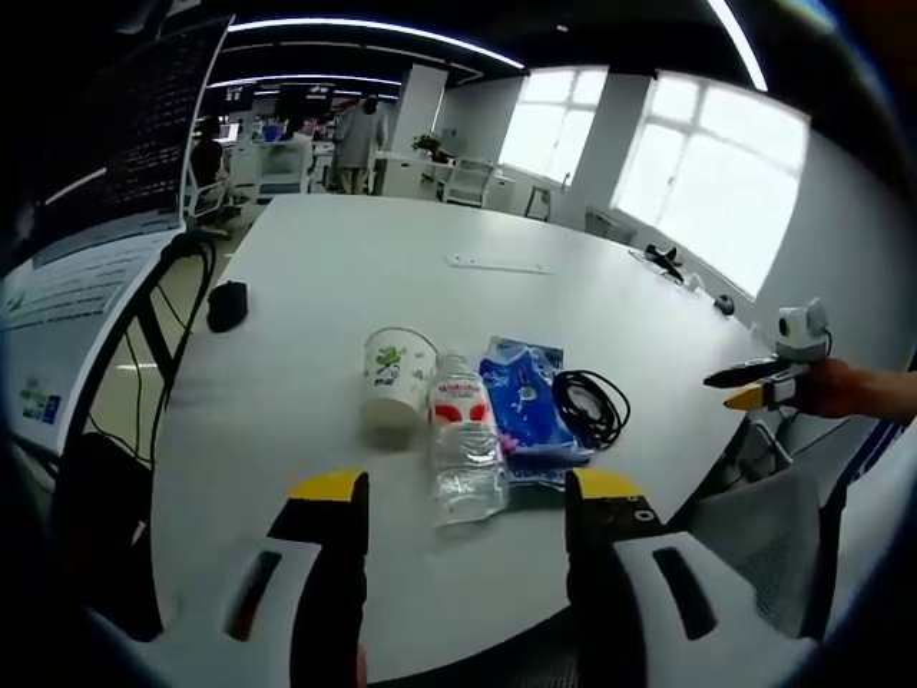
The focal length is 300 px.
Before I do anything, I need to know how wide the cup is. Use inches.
2.2 inches
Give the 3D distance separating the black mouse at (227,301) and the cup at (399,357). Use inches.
10.3 inches
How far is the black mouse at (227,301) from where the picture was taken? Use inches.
11.6 inches
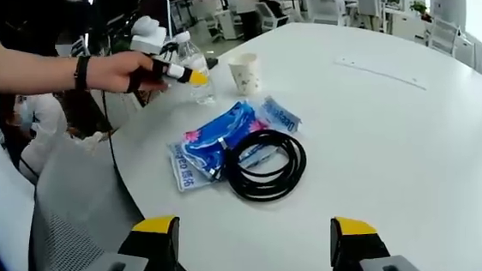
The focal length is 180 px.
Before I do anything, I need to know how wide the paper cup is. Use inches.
2.2 inches
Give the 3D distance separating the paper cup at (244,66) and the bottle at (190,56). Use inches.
4.6 inches
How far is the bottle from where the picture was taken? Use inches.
13.6 inches
